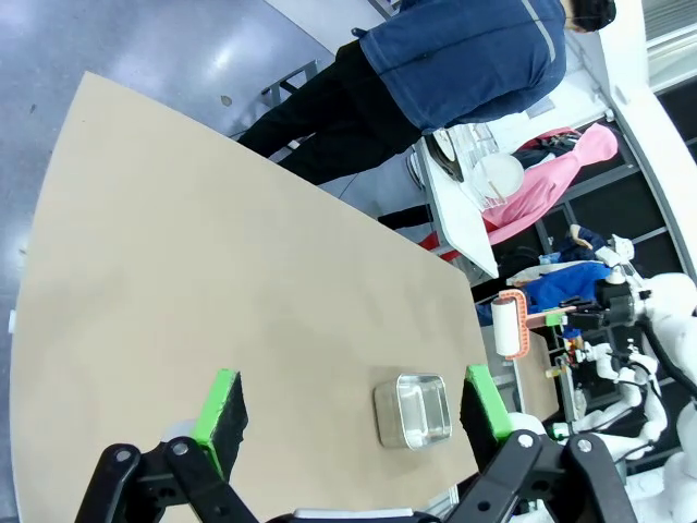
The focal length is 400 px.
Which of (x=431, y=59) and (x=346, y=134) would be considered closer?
(x=431, y=59)

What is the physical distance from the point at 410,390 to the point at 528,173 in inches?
70.13

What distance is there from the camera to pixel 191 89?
5.256 ft

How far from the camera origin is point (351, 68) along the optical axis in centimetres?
101.8

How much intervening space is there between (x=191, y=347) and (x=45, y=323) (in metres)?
0.163

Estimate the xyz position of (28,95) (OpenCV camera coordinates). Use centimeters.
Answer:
(-109.0, -58.8, 93.5)

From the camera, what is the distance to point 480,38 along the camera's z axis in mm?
839

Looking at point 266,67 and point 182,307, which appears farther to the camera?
point 266,67

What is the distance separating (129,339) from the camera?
34.5cm

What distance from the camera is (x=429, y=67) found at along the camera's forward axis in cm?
92.7

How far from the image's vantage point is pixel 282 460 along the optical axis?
440mm

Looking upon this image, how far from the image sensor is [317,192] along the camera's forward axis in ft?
2.321

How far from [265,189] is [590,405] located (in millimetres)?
4611

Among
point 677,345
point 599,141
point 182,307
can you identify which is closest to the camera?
point 182,307

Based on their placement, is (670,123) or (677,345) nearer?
(677,345)

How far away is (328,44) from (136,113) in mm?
2991

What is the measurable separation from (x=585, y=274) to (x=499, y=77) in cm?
158.3

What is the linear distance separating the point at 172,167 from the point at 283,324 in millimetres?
255

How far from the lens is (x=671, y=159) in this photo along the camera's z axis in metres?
3.337

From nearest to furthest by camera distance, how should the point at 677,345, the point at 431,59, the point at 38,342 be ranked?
the point at 38,342
the point at 677,345
the point at 431,59

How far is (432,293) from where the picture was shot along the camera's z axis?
0.979 metres

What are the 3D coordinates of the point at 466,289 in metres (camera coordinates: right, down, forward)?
(0.375, 0.068, 1.210)

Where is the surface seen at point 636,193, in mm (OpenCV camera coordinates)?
(3456, -888, 3787)
